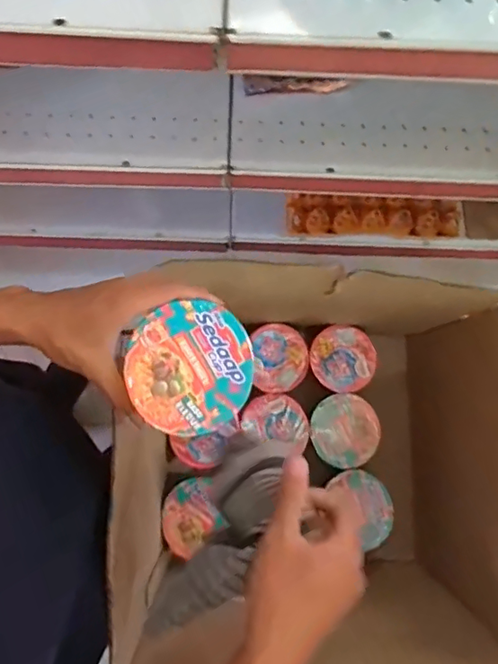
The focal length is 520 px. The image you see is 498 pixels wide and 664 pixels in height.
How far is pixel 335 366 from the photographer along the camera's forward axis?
857 millimetres

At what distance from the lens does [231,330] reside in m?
0.458

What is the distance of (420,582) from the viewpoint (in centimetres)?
81.2

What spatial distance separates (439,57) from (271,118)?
0.269 m

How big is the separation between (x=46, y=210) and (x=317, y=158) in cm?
48.8

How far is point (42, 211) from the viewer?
850mm

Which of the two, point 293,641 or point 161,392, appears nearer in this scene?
point 293,641

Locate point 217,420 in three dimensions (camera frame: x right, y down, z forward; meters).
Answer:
(-0.026, 0.069, 0.454)

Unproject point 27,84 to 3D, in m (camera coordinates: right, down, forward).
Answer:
(-0.270, -0.300, 0.594)

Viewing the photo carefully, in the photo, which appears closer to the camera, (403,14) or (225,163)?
(403,14)

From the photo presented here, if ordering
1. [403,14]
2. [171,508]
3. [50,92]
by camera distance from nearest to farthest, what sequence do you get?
[403,14]
[50,92]
[171,508]

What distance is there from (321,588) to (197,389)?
0.548 ft

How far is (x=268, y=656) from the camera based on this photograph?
0.391 meters

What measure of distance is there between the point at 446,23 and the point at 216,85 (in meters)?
0.301

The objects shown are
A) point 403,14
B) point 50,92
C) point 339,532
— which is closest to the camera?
point 403,14

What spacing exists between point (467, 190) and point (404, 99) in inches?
5.38

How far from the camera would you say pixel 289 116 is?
606 mm

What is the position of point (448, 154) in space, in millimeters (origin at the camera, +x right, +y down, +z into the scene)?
(237, -211, 595)

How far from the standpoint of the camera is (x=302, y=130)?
604 millimetres

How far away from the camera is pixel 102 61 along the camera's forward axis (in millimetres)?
371

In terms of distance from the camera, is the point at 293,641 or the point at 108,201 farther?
the point at 108,201

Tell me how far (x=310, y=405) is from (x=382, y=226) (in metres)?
0.311

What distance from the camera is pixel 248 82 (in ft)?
1.930
